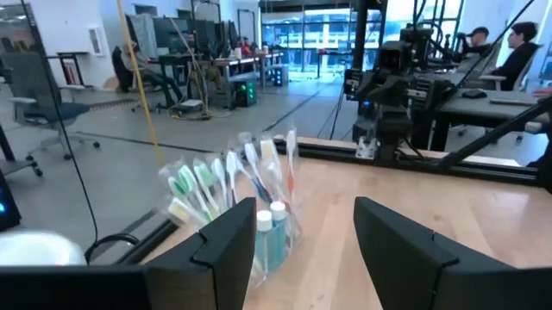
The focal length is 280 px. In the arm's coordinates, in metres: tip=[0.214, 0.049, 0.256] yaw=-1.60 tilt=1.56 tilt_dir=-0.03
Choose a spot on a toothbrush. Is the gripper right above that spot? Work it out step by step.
Toothbrush: at (185, 172)
Spot straight below the gripper: below the picture
Offset right in the picture ≈ -0.126 m
Offset up in the picture ≈ 0.217 m
Picture right, in the arm's axes = (cos(yaw), sin(yaw)) = (cos(-1.60), sin(-1.60)) = (-0.029, -1.000)
Picture up, in the arm's axes = (-sin(yaw), cos(yaw)) = (1.000, -0.029)
Move = offset right * picture right + offset up * picture up = -0.126 * (-0.029, -1.000) + 0.217 * (1.000, -0.029) = (0.221, 0.120) m
Target = tip + move = (0.214, 0.049) + (0.221, 0.120) = (0.435, 0.169) m
Distance to move = sqrt(0.221^2 + 0.120^2) = 0.251 m
Lined up (within 0.02 m)? 0.251 >= 0.02, so no
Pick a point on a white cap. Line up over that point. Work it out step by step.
White cap: at (263, 214)
Spot straight below the gripper: below the picture
Offset right in the picture ≈ -0.034 m
Offset up in the picture ≈ 0.245 m
Picture right, in the arm's axes = (cos(yaw), sin(yaw)) = (cos(-1.60), sin(-1.60)) = (-0.029, -1.000)
Picture up, in the arm's axes = (-sin(yaw), cos(yaw)) = (1.000, -0.029)
Move = offset right * picture right + offset up * picture up = -0.034 * (-0.029, -1.000) + 0.245 * (1.000, -0.029) = (0.246, 0.027) m
Target = tip + move = (0.214, 0.049) + (0.246, 0.027) = (0.460, 0.076) m
Distance to move = sqrt(0.246^2 + 0.027^2) = 0.247 m
Lined up already (within 0.02 m)? 0.247 >= 0.02, so no
